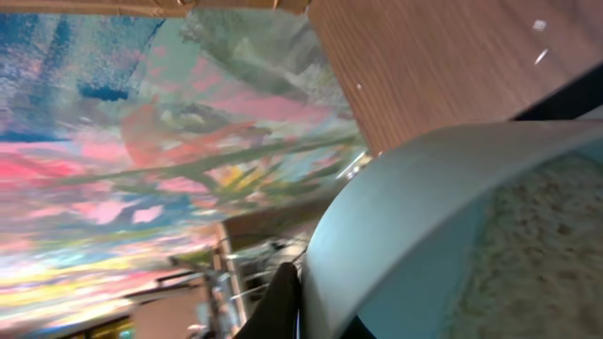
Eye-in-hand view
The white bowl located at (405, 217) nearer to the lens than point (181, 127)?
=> Yes.
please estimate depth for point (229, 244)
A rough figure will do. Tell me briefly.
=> Close to 1.33 metres.
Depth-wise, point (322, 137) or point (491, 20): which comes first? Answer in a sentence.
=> It looks like point (491, 20) is nearer.
